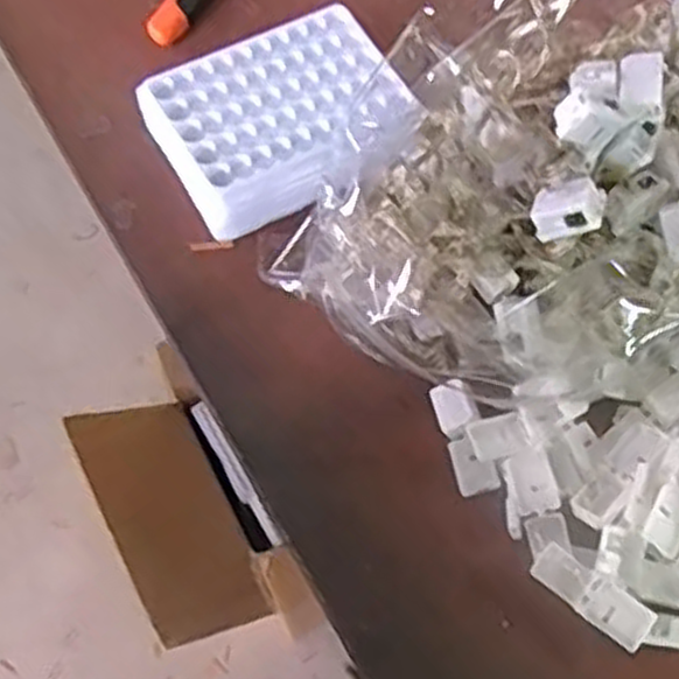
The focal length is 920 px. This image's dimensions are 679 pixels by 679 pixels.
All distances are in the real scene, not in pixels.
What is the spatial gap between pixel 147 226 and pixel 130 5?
0.159 metres

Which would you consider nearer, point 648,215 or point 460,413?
point 648,215

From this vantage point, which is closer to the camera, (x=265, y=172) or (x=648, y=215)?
(x=648, y=215)

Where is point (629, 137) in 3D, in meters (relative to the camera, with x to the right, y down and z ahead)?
(0.123, -0.085, 0.383)

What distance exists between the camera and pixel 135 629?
1141mm

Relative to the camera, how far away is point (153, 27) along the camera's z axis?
560 millimetres

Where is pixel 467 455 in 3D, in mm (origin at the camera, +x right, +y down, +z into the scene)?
(62, 56, 435)

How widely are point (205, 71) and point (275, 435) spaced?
0.680ft

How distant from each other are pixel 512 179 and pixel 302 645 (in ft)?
2.747

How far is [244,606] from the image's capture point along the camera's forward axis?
92.3 centimetres

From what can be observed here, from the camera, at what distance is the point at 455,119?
0.381m

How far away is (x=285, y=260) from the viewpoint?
479 mm

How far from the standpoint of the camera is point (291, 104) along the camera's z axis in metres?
0.503

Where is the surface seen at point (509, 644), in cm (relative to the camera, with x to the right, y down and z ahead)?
(7.5, 13.5, 39.6)

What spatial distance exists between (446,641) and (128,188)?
0.966 feet

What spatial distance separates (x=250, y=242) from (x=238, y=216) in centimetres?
1.9

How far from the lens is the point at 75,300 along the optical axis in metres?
1.319

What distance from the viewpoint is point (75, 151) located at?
53.7 cm

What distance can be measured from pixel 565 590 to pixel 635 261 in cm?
15.0

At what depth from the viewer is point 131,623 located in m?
1.143
